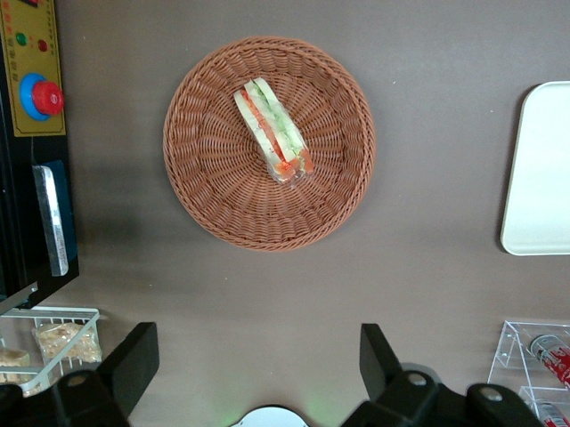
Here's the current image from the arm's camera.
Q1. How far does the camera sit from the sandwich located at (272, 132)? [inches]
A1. Approximately 16.8 in

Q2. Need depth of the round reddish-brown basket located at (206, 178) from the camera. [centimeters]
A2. Approximately 53.2 cm

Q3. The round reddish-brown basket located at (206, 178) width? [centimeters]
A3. Approximately 29.1 cm

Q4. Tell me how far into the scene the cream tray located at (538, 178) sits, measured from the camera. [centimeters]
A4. Approximately 52.8 cm

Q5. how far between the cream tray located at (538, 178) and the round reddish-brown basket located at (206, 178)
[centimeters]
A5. Approximately 51.1 cm

